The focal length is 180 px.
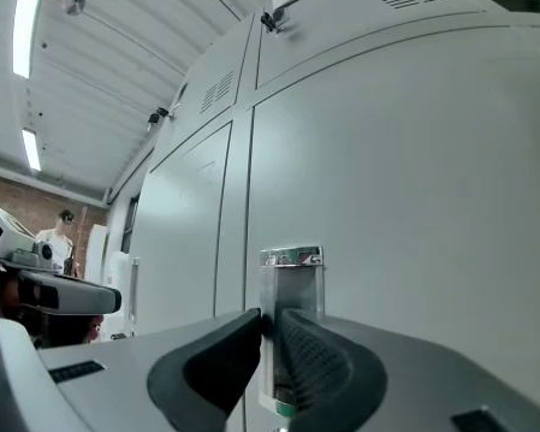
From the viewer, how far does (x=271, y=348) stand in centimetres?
10.7

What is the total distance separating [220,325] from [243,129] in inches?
6.62

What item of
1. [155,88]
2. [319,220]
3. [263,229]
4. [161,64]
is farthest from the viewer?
[155,88]

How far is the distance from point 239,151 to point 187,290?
14.2cm

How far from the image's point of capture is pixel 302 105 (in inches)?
5.28

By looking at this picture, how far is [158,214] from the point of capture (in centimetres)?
24.6

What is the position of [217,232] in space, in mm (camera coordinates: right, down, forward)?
(-45, 14, 152)

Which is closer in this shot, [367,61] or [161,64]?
[367,61]

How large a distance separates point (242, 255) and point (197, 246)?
0.060 meters

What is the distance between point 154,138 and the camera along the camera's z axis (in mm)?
1985

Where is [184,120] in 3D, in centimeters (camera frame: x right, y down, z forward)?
(-15.6, -17.6, 29.5)

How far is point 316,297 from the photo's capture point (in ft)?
0.337

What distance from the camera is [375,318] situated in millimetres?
71

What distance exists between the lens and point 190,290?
155mm

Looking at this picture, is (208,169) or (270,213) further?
(208,169)

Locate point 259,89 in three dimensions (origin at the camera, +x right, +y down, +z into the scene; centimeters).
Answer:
(-1.2, -14.0, 17.8)

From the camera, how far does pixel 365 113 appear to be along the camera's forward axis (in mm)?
101

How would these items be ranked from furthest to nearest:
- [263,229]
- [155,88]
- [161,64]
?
[155,88], [161,64], [263,229]

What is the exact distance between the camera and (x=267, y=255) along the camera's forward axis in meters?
0.115

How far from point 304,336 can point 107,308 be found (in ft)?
0.591

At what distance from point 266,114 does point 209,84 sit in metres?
0.219

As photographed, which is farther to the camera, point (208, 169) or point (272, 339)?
point (208, 169)

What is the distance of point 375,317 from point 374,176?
2.80 inches
